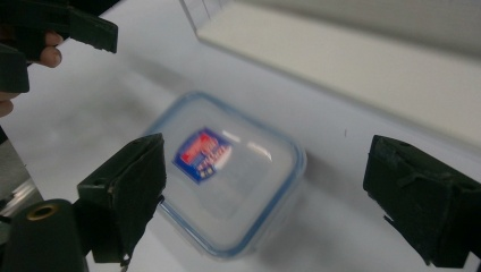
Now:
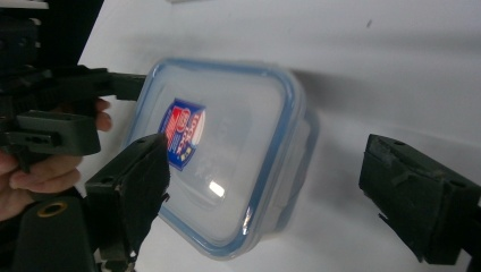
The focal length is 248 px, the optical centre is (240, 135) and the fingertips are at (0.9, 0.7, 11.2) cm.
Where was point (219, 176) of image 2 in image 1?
[232, 198]
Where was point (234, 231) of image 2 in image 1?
[235, 242]
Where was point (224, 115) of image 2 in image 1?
[247, 156]
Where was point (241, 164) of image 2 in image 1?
[253, 195]
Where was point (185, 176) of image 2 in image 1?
[201, 190]
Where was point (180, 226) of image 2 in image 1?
[184, 228]
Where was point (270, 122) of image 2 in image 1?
[282, 174]
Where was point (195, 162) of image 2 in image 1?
[214, 182]
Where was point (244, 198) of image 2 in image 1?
[249, 220]
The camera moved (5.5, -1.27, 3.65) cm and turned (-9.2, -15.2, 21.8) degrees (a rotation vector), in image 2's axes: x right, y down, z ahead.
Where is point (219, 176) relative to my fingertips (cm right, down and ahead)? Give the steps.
Match in image 1: (232, 198)
Lens distortion: small
With the camera's turn undone = (232, 198) rotated by (9.2, 15.2, -21.8) degrees = (314, 145)
Disparity in x = 314 - 219 = 95 px
Pixels from centre = 314 - 240 = 74 px
Depth = (focal length * move right - pixels from centre * move ahead) / disparity = (248 * 5.5 - 74 * 3.65) / 95 = (1364 - 270.1) / 95 = 1093.9 / 95 = 11.5 cm
Right of the camera = (x - centre x) * depth / focal length = (219 - 240) * 11.5 / 248 = -1.0 cm
Down from the camera = (y - centre y) * depth / focal length = (176 - 135) * 11.5 / 248 = 1.9 cm
Offset = (right, down, depth) - fingertips = (-1.0, 1.9, 11.5) - (0.9, 0.7, 11.2) = (-1.9, 1.2, 0.3) cm
Is that point where the fingertips would close? maybe
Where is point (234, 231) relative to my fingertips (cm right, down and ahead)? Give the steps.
Match in image 1: (235, 242)
Lens distortion: small
With the camera's turn undone = (235, 242) rotated by (9.2, 15.2, -21.8) degrees = (332, 184)
Disparity in x = 332 - 234 = 98 px
Pixels from centre = 332 - 240 = 92 px
Depth = (focal length * move right - pixels from centre * move ahead) / disparity = (248 * 5.5 - 92 * 3.65) / 98 = (1364 - 335.8) / 98 = 1028.2 / 98 = 10.5 cm
Right of the camera = (x - centre x) * depth / focal length = (234 - 240) * 10.5 / 248 = -0.3 cm
Down from the camera = (y - centre y) * depth / focal length = (231 - 135) * 10.5 / 248 = 4.1 cm
Offset = (right, down, depth) - fingertips = (-0.3, 4.1, 10.5) - (0.9, 0.7, 11.2) = (-1.2, 3.4, -0.7) cm
Is that point where the fingertips would close? no
